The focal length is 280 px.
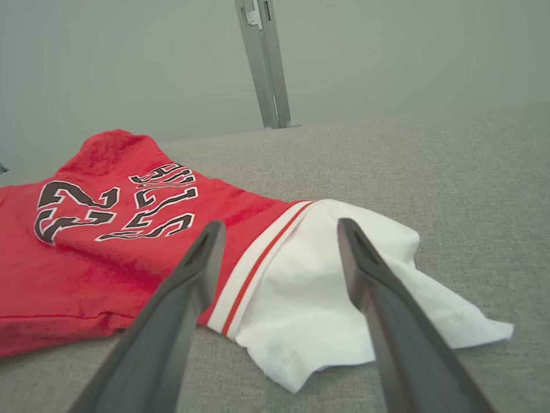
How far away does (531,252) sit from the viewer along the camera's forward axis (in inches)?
6.79

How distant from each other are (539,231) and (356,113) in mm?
560

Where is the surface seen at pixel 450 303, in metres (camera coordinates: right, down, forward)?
(0.084, 0.046, 0.134)

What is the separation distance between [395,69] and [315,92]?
0.581ft

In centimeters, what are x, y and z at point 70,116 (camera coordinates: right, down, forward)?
(-58.5, -25.9, 78.4)

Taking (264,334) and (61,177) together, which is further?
(61,177)

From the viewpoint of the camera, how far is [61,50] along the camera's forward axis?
67.4 centimetres

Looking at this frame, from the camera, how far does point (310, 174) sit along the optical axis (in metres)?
0.28

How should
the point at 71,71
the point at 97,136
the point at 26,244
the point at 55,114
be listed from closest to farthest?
1. the point at 26,244
2. the point at 97,136
3. the point at 71,71
4. the point at 55,114

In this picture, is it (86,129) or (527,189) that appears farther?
(86,129)

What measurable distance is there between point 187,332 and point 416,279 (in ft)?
0.38

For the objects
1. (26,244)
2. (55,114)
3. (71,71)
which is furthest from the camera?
(55,114)

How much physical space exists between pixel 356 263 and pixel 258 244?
96 mm

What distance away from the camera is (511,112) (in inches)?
12.76

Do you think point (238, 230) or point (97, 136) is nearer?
point (238, 230)

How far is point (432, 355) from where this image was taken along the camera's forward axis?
0.06 metres

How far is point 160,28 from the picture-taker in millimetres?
619

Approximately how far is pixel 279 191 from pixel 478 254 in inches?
6.20

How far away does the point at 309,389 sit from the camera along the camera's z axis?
14.0cm

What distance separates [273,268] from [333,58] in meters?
0.59

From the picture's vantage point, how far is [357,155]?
0.964 ft

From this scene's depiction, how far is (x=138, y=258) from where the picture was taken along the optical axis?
0.19 meters

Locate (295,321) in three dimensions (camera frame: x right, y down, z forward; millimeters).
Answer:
(11, 63, 155)
